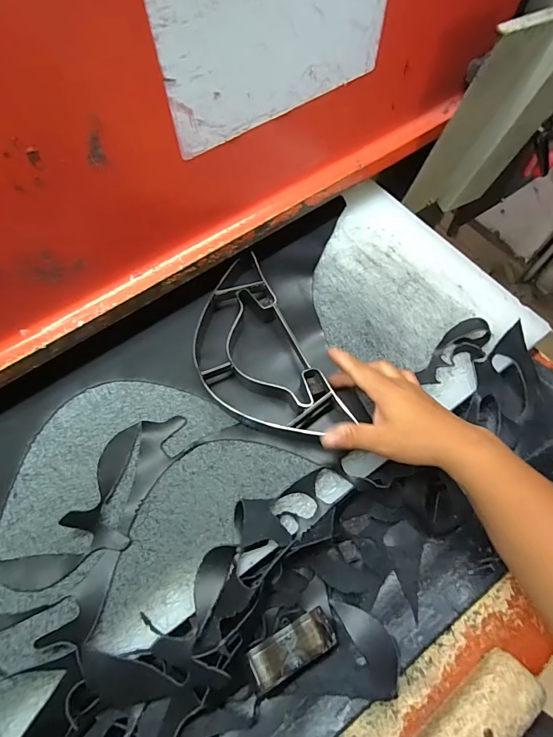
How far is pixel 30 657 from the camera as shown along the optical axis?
34.8cm

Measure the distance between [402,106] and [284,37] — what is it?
0.229 metres

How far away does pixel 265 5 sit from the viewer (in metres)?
0.326

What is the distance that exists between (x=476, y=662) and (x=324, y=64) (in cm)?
58.1

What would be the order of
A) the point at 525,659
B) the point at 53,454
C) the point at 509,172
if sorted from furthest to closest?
the point at 509,172
the point at 53,454
the point at 525,659

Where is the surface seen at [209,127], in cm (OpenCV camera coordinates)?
(-6.1, -22.2, 37.4)

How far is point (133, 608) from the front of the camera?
368 mm

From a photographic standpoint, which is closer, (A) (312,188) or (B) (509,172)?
(A) (312,188)

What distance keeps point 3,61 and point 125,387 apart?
0.991ft

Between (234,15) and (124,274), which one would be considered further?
(124,274)

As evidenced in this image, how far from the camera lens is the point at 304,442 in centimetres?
43.6

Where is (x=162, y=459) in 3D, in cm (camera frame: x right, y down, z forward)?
(-12.1, 9.6, 43.0)

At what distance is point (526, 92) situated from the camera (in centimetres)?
50.3

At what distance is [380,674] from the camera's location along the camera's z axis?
35.1 centimetres

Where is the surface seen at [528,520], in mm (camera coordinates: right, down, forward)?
(197, 119, 318)

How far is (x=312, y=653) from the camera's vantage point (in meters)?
0.354

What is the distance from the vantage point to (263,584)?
1.269ft

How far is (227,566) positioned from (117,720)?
145 millimetres

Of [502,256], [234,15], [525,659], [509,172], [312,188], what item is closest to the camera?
[234,15]

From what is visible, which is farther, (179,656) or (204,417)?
(204,417)

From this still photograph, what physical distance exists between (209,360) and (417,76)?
17.05 inches

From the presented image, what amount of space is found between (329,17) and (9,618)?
612 mm

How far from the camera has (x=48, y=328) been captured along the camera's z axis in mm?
422
